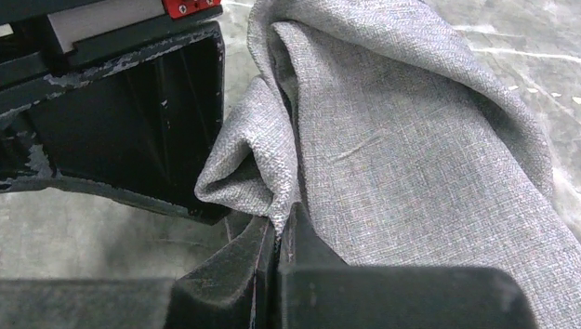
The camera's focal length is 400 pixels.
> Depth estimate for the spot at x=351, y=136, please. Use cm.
17.5 cm
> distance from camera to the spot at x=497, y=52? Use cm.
19.7 cm
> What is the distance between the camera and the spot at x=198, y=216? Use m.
0.153 m
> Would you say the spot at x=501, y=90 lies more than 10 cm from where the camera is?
Yep
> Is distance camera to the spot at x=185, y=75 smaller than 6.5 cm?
Nope
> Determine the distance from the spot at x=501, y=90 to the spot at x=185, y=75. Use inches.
4.8 in
